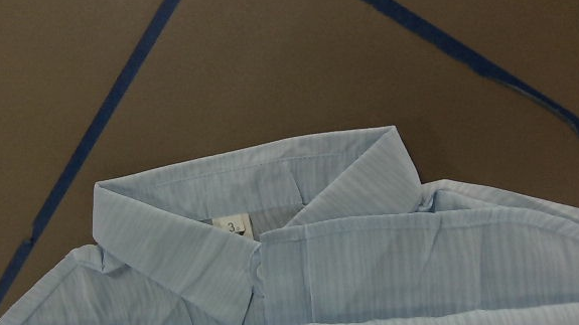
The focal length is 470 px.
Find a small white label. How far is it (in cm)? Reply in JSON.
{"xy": [237, 223], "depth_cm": 30.3}
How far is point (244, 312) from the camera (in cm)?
29.9
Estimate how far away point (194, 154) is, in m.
0.31
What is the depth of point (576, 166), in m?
0.27
